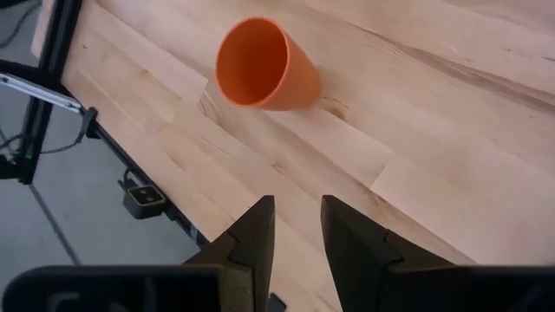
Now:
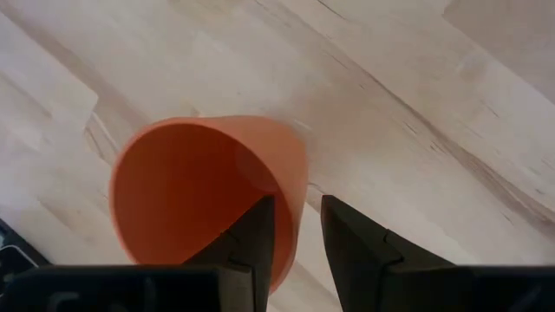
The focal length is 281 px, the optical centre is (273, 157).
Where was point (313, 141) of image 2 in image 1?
[323, 70]
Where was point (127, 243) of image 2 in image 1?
[222, 86]
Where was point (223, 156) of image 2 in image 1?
[271, 85]
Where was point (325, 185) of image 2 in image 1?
[334, 94]
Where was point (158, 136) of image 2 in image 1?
[235, 39]
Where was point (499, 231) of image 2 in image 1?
[451, 93]
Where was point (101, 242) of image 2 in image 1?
[202, 175]
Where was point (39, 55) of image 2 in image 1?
[179, 68]
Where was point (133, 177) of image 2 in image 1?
[225, 61]
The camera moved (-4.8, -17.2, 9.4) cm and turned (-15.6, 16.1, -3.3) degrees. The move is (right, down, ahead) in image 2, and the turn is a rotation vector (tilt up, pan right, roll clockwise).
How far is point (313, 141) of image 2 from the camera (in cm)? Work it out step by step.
Same point in image 1: (323, 70)
Lens distortion: small
With the camera's turn undone = (323, 70) rotated by (15.6, -16.1, 3.3) degrees = (252, -21)
Shift in y = -21 - 141 = -162 px
Pixels from centre = -21 - 157 = -178 px
Depth = (focal length · move down - pixels from centre · move ahead) / shift = (281 · (-17.2) - (-178) · 9.4) / (-162) = (-4833.2 - (-1673.2)) / (-162) = -3160 / (-162) = 19.5 cm
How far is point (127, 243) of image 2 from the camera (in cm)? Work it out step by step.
Same point in image 1: (222, 86)
Lens distortion: small
With the camera's turn undone = (222, 86) rotated by (15.6, -16.1, 3.3) degrees = (128, -24)
Shift in y = -24 - 243 = -267 px
Pixels from centre = -24 - 157 = -181 px
Depth = (focal length · move down - pixels from centre · move ahead) / shift = (281 · (-17.2) - (-181) · 9.4) / (-267) = (-4833.2 - (-1701.4)) / (-267) = -3131.8 / (-267) = 11.7 cm
